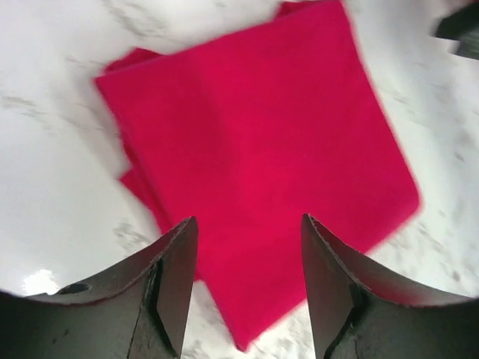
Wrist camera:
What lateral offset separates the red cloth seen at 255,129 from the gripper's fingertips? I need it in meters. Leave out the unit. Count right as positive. 0.005
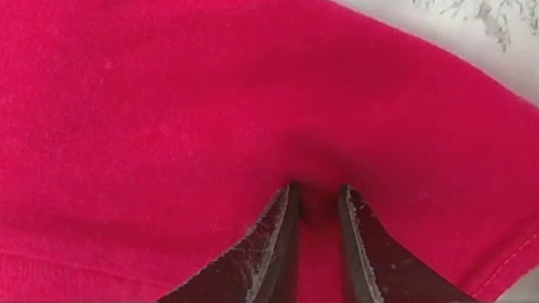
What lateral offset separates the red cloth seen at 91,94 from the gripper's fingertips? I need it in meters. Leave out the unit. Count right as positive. -0.052
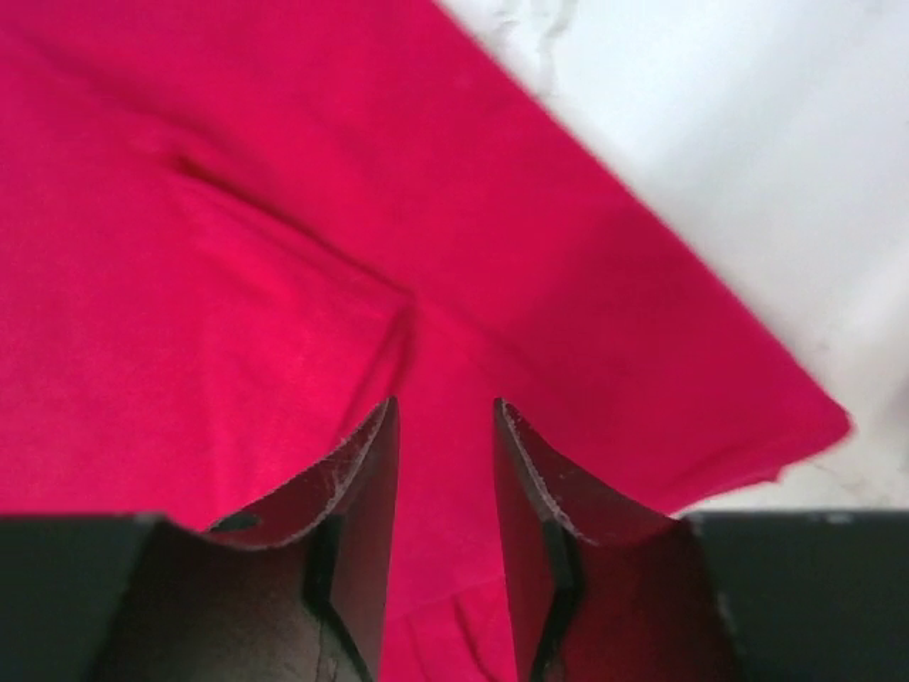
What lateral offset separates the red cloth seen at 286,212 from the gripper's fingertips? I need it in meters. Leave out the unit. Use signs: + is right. -0.055
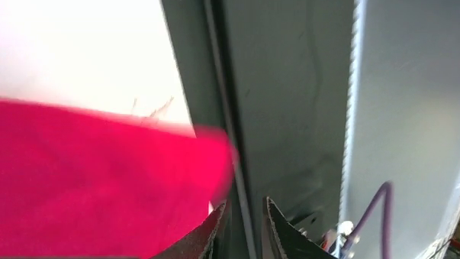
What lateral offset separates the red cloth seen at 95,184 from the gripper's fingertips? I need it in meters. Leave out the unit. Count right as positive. -0.089
